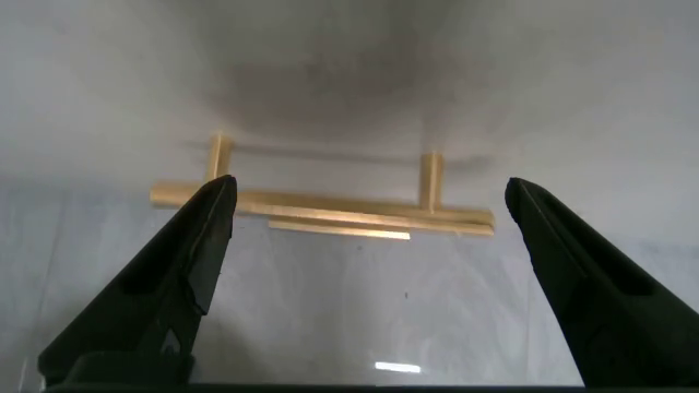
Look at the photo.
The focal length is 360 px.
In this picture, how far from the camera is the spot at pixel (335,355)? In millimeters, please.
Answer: 543 mm
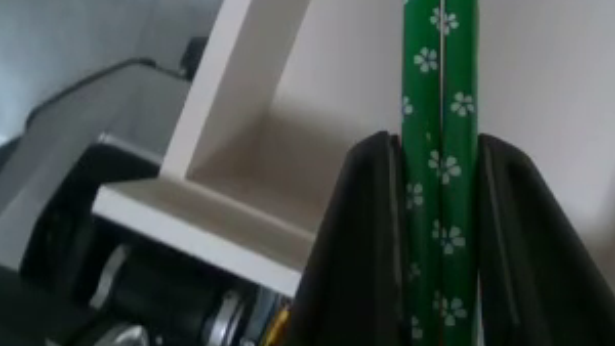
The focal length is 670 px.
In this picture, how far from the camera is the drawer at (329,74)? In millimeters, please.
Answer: 578 mm
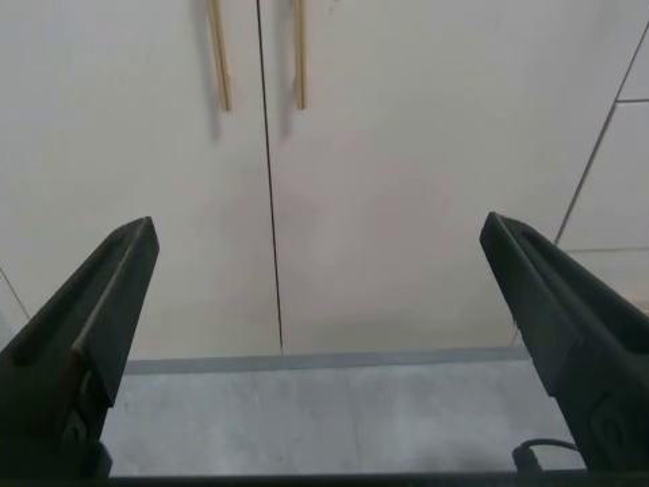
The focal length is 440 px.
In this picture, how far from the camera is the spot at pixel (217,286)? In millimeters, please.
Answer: 646 mm
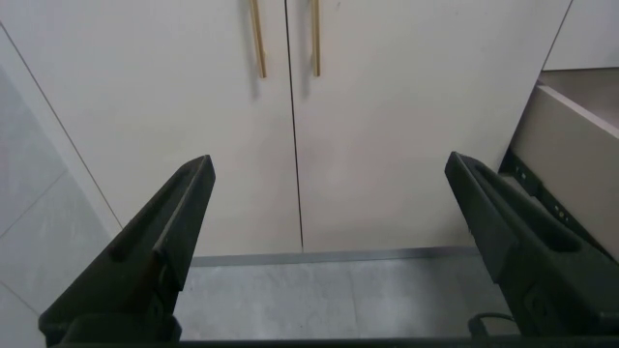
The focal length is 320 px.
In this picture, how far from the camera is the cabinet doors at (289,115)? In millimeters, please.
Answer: 532 mm
